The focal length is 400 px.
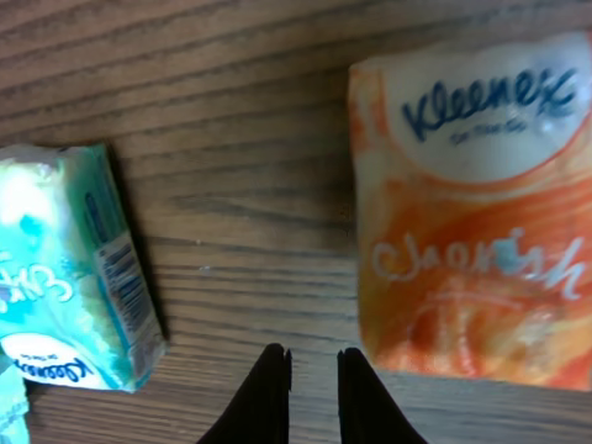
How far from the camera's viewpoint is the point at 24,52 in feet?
0.404

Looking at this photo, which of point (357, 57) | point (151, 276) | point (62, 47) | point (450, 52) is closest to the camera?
point (450, 52)

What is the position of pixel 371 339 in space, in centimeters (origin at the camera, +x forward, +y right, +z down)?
(9.5, 1.8, 2.8)

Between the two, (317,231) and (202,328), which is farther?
(202,328)

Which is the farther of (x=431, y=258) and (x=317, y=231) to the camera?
(x=317, y=231)

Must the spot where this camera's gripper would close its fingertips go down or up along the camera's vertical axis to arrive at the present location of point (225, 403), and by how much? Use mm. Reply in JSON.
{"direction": "down", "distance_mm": 34}

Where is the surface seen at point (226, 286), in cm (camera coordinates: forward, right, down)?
(13.3, -2.2, 2.1)

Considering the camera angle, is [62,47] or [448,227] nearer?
[448,227]

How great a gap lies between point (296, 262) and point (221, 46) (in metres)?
0.064

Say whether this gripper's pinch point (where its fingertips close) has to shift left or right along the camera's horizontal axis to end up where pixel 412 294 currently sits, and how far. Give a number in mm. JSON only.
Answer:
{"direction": "right", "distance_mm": 19}

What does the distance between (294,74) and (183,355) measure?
0.106 metres

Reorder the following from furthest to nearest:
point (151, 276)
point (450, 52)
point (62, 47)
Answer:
point (151, 276)
point (62, 47)
point (450, 52)

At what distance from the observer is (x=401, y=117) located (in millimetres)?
75

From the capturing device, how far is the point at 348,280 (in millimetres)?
121

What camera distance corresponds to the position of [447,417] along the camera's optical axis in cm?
12.9

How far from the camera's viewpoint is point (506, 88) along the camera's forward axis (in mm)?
67

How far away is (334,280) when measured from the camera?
12.2 cm

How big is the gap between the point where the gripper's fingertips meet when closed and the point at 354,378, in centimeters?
2.1

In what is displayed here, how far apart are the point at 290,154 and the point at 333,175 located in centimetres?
1.3

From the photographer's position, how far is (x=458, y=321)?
0.276 feet

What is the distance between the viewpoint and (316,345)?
132 millimetres

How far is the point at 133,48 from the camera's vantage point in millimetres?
114

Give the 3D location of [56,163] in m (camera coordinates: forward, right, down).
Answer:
(0.106, -0.061, -0.015)

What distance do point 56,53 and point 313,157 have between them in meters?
0.081

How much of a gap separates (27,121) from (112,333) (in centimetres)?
7.2

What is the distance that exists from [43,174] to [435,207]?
0.094 meters

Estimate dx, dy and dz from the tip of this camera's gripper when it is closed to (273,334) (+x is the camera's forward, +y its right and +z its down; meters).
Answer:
(0.040, -0.014, 0.003)
